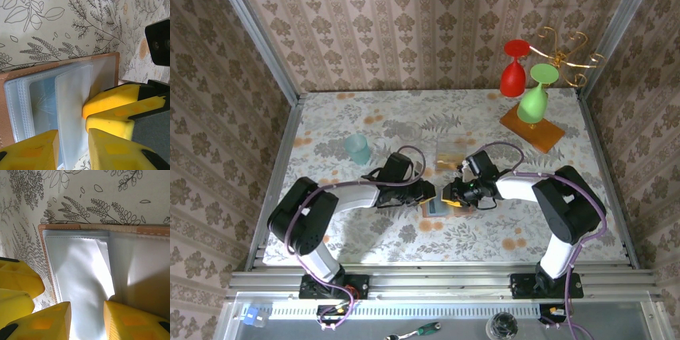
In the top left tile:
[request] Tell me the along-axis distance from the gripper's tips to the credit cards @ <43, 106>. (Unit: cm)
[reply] 1.9 centimeters
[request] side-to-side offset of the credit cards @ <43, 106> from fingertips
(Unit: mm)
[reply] Left 23 millimeters
